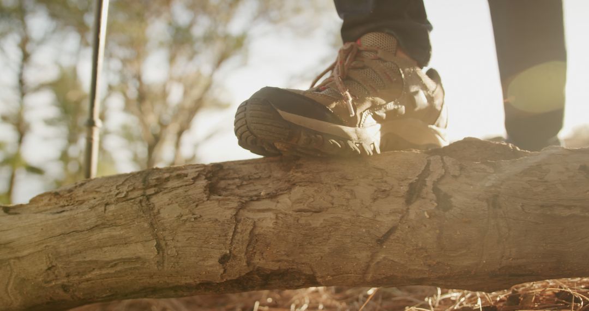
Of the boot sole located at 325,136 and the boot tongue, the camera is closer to the boot sole.
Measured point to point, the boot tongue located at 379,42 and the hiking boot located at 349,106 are 12.2 centimeters apart.
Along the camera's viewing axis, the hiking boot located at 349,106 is 56.3 centimeters out.
